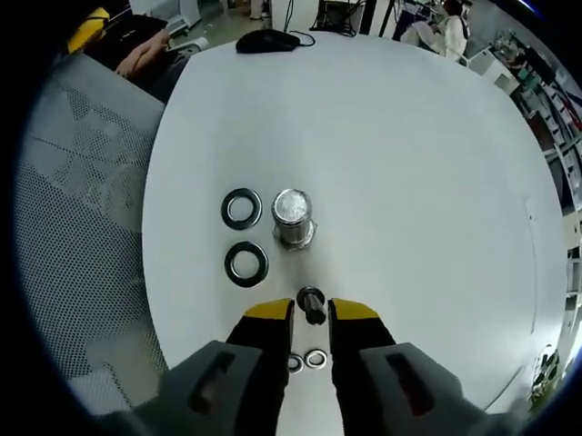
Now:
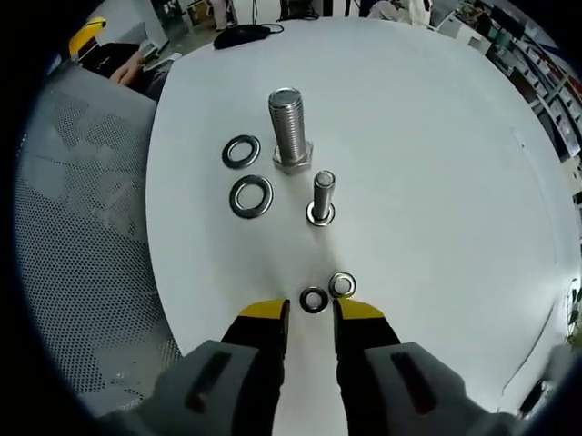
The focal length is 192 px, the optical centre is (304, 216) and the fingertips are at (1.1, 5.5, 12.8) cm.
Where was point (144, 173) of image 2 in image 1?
[146, 166]
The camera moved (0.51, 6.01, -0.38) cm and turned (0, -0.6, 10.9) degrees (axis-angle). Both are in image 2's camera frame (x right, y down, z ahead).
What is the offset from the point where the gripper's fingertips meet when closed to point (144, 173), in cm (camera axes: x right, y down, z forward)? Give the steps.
Same point in image 1: (146, 166)
Lens distortion: too large to triangulate
Depth by eye ≈ 18.4 cm
Right of the camera ≈ -21.5 cm
Down from the camera ≈ -5.8 cm
Offset = (right, down, depth) - fingertips = (-21.5, -5.8, 18.4) - (1.1, 5.5, 12.8) = (-22.6, -11.3, 5.6) cm
Is that point where the fingertips would close? no
